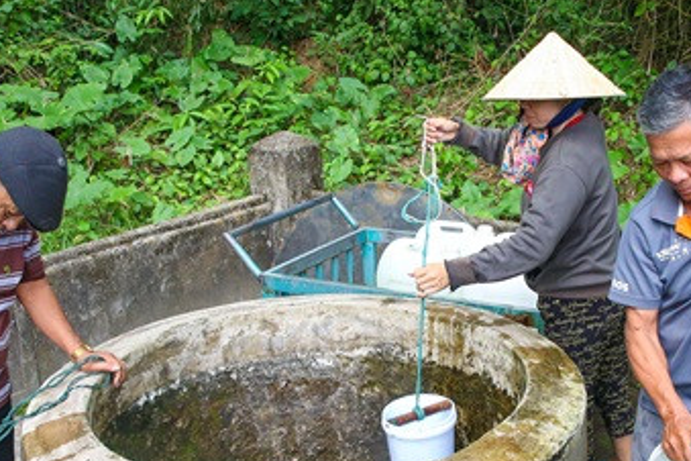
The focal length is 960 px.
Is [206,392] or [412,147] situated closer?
[206,392]

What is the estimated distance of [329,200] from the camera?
228 inches

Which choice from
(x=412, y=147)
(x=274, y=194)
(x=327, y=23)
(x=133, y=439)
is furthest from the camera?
(x=327, y=23)

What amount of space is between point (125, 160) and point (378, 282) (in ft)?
12.1

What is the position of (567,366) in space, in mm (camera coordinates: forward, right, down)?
(3179, 752, 458)

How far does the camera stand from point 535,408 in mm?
2863

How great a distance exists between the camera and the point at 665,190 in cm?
266

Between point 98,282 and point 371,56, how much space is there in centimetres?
470

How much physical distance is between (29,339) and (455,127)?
2630 millimetres

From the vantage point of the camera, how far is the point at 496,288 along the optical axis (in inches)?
181

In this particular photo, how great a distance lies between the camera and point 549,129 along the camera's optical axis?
3.82 metres

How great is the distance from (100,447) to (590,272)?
207cm

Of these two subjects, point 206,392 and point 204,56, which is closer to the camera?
point 206,392

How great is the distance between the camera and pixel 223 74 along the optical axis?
8.97m

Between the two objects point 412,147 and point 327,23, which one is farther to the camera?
point 327,23

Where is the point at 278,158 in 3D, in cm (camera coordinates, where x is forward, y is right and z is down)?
(654, -44, -48)

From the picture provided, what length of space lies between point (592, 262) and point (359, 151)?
4.23m

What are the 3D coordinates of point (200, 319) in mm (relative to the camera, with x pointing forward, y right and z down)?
(3687, -549, 341)

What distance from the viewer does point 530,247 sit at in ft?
11.6

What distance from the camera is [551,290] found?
3.91m

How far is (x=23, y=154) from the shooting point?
2.76 m

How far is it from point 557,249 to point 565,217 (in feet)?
1.00

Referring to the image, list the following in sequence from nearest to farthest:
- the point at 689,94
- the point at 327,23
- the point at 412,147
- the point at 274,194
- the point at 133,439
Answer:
the point at 689,94, the point at 133,439, the point at 274,194, the point at 412,147, the point at 327,23
